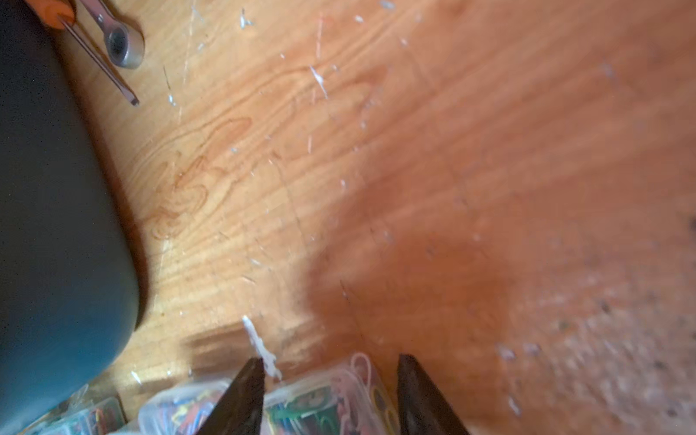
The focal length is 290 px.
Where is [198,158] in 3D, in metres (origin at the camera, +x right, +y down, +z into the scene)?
(-0.070, -0.026, 0.130)

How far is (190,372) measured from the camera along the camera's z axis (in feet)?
0.476

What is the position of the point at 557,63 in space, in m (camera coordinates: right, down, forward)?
(0.054, -0.037, 0.078)

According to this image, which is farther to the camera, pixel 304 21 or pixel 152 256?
pixel 152 256

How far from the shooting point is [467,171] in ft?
0.290

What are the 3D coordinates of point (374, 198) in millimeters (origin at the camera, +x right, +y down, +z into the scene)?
(9, -6, 100)

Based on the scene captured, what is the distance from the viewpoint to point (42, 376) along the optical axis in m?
0.107

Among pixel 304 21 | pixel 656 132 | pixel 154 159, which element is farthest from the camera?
pixel 154 159

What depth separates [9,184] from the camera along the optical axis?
0.110 meters

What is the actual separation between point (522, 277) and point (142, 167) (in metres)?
0.174

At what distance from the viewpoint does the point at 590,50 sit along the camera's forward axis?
75mm

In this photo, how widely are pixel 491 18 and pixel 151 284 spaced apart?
183 mm

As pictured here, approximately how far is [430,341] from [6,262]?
153mm

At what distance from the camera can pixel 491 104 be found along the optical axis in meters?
0.084

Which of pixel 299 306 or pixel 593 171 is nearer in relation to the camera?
pixel 593 171

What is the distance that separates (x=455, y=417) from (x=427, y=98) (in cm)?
8.1

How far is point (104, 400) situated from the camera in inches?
6.67

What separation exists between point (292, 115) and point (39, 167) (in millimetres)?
120

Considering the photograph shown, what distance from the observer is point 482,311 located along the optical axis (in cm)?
9.1

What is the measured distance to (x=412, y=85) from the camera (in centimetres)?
9.2

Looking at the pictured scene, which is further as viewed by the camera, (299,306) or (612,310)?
(299,306)

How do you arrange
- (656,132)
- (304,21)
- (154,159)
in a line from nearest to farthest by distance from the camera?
(656,132) → (304,21) → (154,159)
